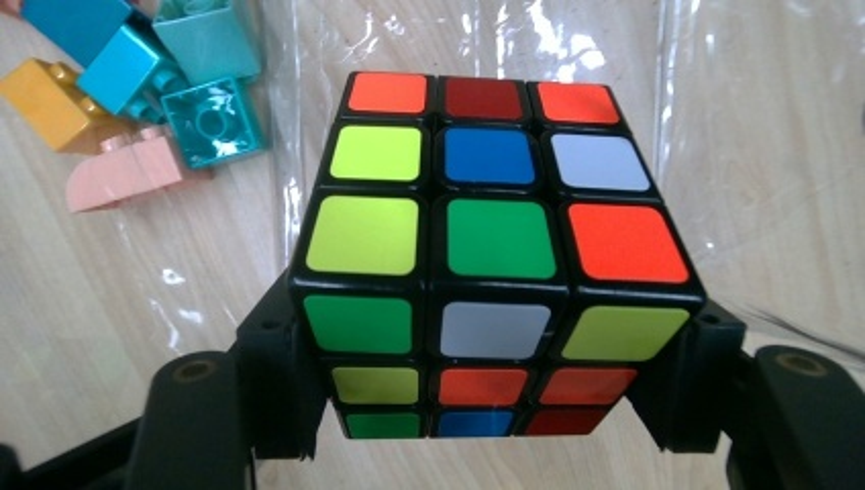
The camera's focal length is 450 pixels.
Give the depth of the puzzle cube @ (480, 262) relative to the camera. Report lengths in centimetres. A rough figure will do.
7
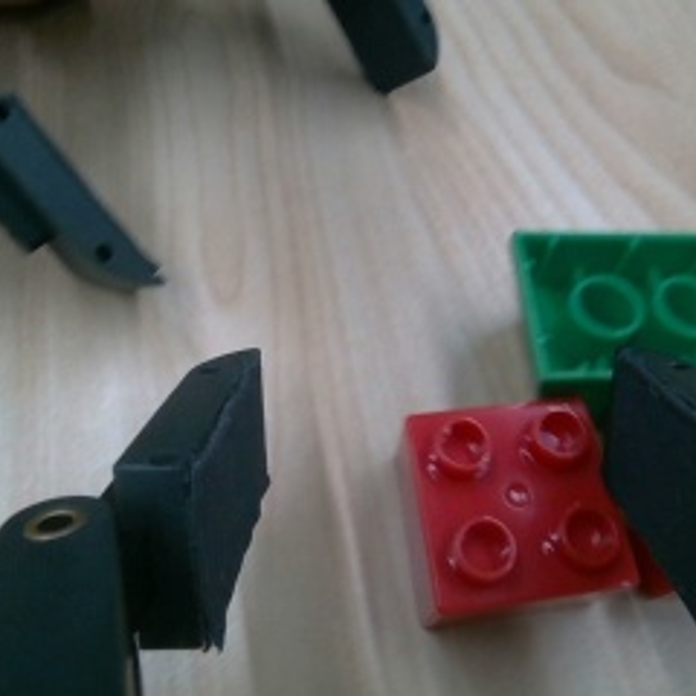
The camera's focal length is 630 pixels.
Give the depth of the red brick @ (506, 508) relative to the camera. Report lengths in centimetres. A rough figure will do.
10
